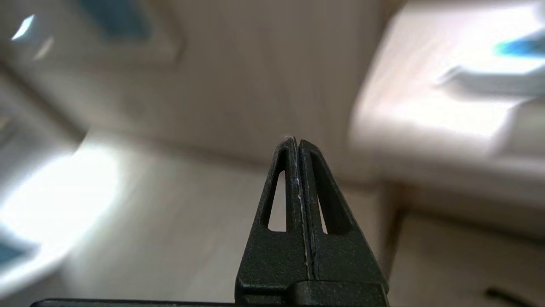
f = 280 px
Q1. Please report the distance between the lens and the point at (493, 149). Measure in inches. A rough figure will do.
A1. Estimated at 8in.

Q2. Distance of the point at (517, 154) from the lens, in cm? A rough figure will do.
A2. Approximately 21cm.

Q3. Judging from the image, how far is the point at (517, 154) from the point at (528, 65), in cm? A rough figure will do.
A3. Looks like 7cm.

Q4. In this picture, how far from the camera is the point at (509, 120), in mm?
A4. That's 207mm.

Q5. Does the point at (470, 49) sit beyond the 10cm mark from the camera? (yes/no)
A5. yes

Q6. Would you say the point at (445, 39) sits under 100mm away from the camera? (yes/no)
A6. no

